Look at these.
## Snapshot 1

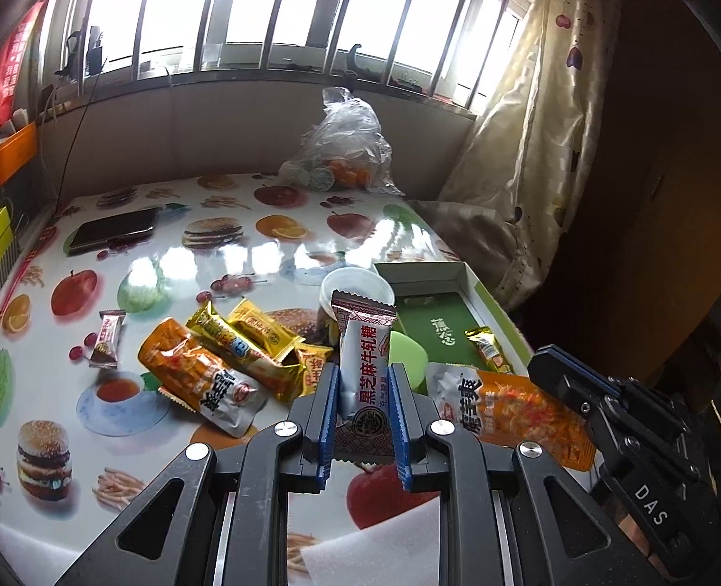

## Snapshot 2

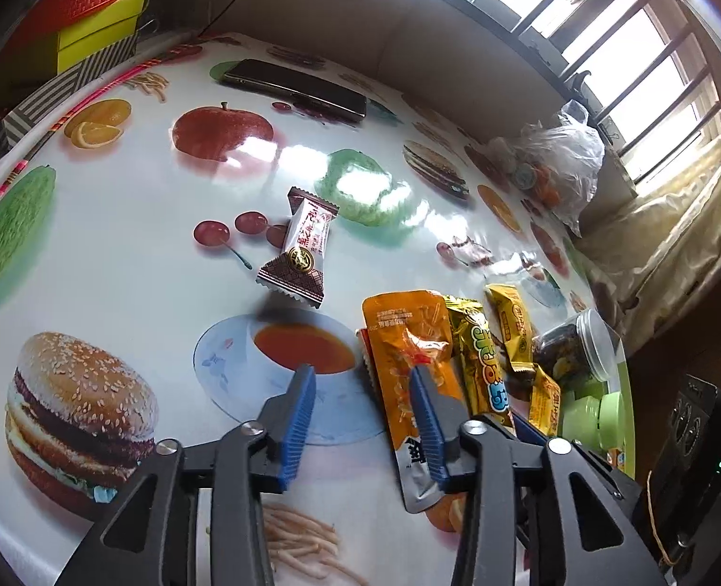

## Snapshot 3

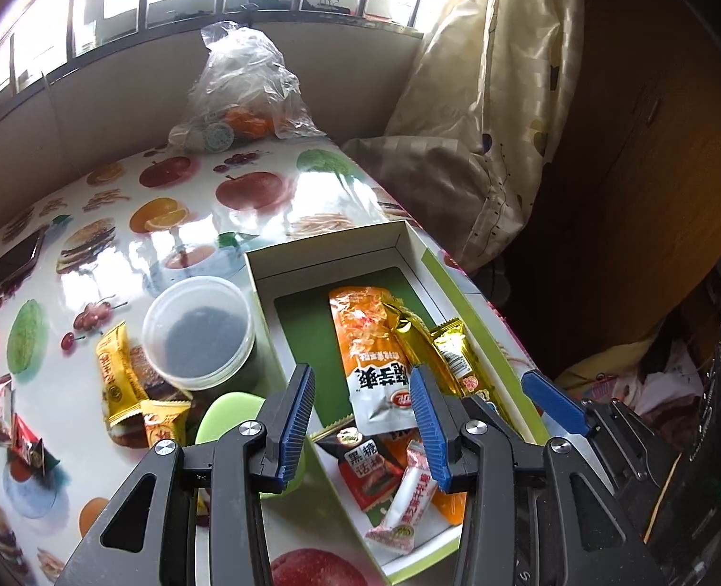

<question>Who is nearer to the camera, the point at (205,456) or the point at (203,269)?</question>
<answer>point at (205,456)</answer>
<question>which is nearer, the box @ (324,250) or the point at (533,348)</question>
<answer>box @ (324,250)</answer>
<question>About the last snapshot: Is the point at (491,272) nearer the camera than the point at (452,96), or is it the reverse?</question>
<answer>point at (452,96)</answer>
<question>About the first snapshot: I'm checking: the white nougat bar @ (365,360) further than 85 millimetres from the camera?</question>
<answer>Yes</answer>
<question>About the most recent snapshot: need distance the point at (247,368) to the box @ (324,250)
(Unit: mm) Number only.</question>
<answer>117</answer>
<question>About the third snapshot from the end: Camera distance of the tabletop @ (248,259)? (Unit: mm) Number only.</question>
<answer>359</answer>
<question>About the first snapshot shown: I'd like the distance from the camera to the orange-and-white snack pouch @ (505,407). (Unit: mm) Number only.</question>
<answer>136</answer>
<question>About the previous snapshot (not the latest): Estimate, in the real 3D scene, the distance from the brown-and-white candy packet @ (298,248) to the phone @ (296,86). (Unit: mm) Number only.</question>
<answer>225</answer>
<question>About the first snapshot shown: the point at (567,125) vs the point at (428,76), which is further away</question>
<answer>point at (428,76)</answer>
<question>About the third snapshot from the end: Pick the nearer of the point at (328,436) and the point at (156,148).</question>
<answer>point at (328,436)</answer>
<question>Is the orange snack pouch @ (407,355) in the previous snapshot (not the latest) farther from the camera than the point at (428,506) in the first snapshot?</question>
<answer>No</answer>
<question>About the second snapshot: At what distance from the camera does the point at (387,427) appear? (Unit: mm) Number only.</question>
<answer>141</answer>
